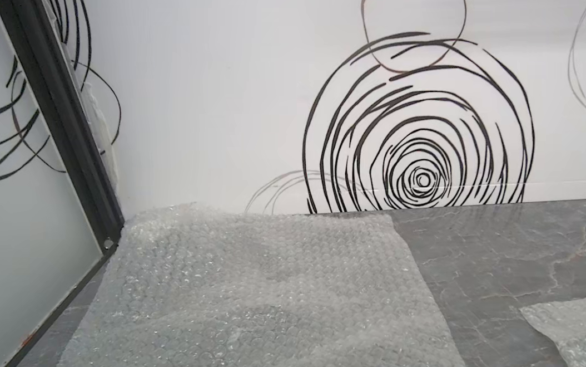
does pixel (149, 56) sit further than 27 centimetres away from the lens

yes

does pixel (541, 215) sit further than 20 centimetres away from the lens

yes

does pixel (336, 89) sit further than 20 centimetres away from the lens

yes

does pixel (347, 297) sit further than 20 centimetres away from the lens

yes

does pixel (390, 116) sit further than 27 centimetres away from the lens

yes

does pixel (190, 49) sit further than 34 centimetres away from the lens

yes

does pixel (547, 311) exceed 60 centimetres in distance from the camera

no

